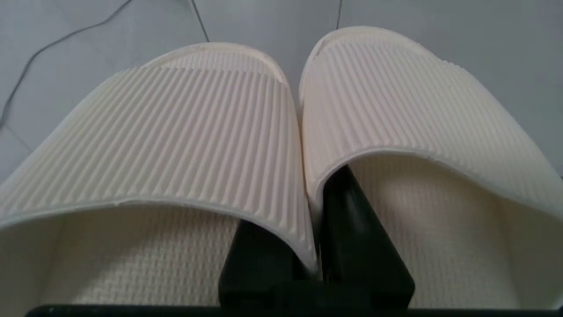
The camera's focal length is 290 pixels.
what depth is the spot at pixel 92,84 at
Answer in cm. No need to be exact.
Roughly 90cm

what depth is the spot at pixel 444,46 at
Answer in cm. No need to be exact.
Roughly 40cm

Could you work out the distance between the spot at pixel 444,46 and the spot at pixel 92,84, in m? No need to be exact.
Roughly 0.96m

